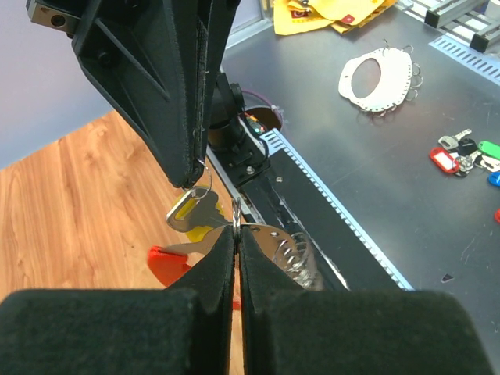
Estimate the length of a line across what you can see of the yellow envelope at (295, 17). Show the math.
Actual size ~ 11.1 cm
Edge pixels: (273, 17), (323, 17)
Size in pixels = 323 - 273 = 50 px
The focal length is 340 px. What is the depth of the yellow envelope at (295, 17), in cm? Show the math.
Distance = focal length * actual size / size in pixels = 340 * 11.1 / 50 = 75.5 cm
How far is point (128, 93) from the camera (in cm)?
15.4
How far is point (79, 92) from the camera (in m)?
0.743
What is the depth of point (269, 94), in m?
0.656
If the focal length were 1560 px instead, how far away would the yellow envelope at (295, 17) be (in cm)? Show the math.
Distance = focal length * actual size / size in pixels = 1560 * 11.1 / 50 = 346.3 cm
